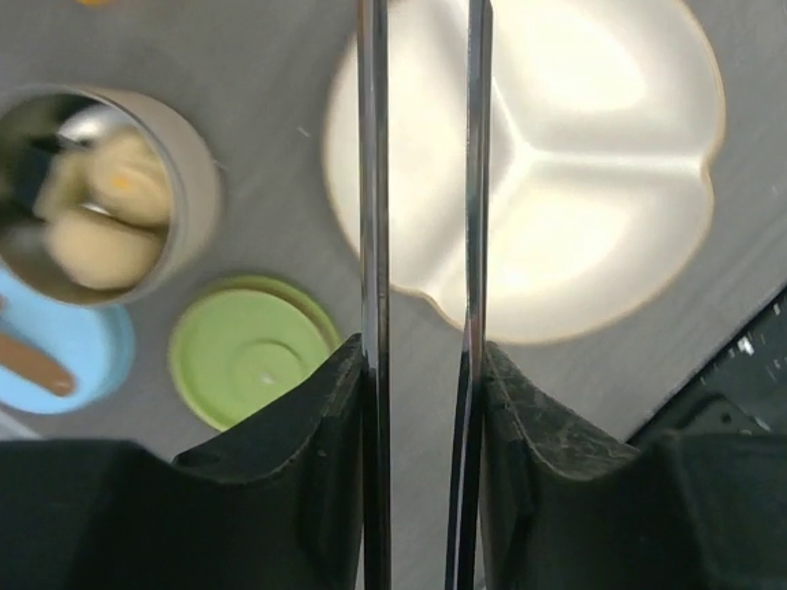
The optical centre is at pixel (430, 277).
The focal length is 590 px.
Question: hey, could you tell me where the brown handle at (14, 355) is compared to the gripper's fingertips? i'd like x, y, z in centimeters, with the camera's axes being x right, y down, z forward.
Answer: (-25.6, 3.0, 21.4)

